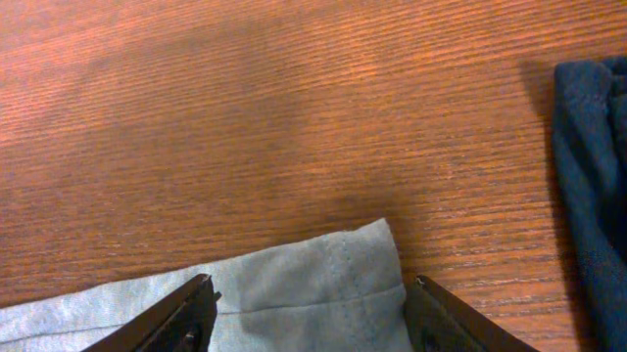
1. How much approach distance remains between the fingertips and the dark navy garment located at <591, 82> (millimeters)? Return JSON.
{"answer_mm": 36}
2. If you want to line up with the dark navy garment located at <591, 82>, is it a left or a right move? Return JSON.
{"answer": "right"}
